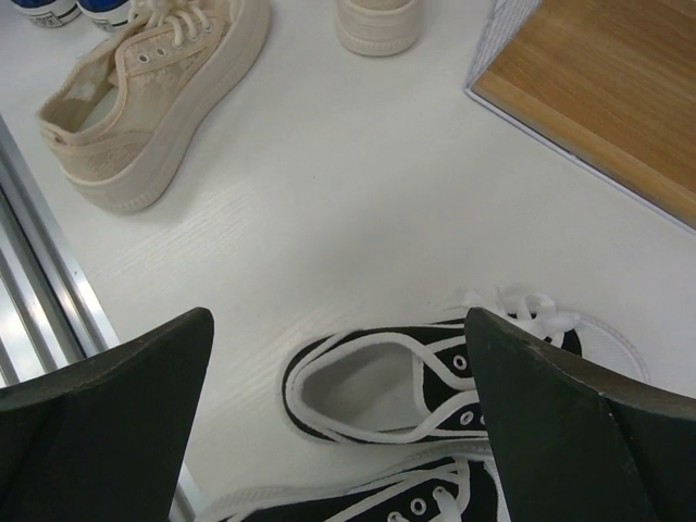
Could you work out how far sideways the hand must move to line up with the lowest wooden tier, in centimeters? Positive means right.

22

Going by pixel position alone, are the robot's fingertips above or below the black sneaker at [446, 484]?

Above.

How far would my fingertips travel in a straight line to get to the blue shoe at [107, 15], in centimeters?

42

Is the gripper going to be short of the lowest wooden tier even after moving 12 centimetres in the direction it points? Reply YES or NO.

YES.

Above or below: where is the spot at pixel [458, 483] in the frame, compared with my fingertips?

Below.

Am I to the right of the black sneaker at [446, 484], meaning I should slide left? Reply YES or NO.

NO.

